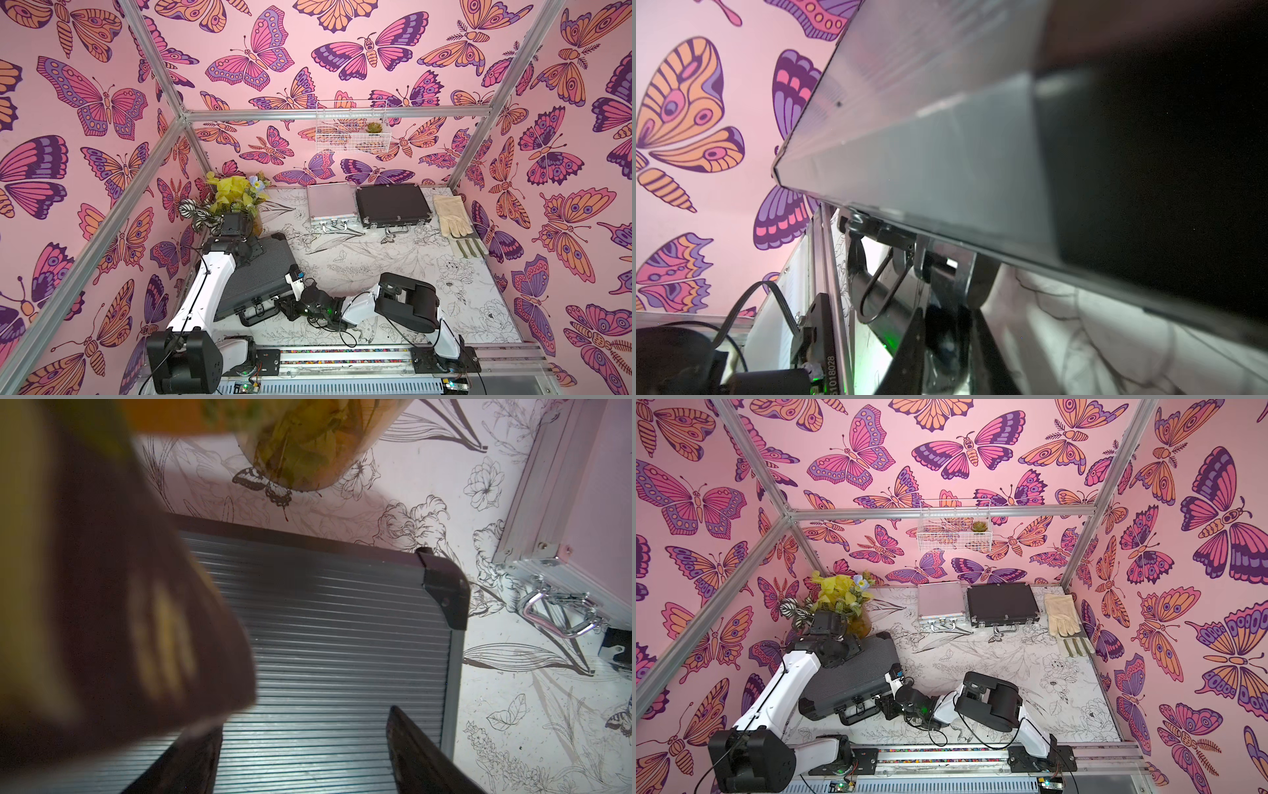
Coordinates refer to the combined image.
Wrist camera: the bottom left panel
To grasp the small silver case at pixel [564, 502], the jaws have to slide right.
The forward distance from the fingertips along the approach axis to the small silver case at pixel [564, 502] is 0.19 m.
